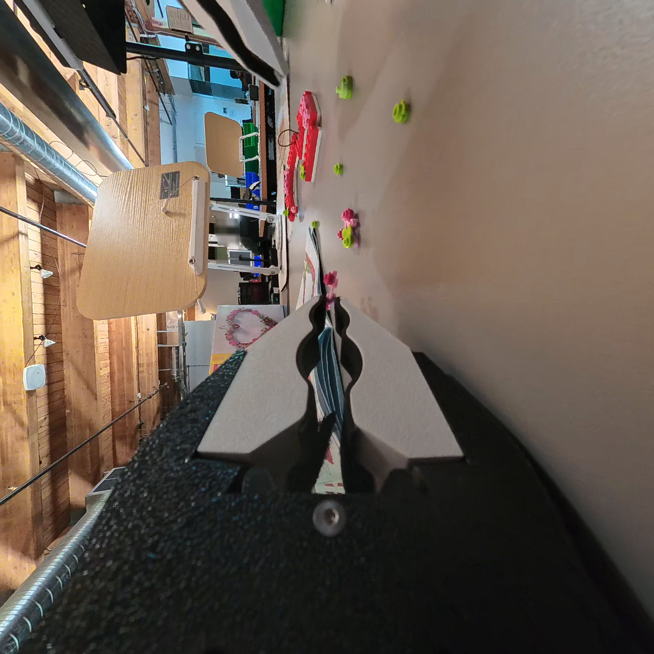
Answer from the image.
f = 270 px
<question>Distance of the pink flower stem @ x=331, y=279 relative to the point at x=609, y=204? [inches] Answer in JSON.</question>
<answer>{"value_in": 4.8}</answer>
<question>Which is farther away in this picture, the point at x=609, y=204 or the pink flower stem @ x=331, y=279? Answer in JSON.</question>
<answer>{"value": "pink flower stem @ x=331, y=279"}</answer>
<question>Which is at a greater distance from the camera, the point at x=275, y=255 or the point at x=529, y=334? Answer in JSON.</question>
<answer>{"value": "point at x=275, y=255"}</answer>
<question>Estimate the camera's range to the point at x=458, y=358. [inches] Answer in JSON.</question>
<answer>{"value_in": 3.6}</answer>
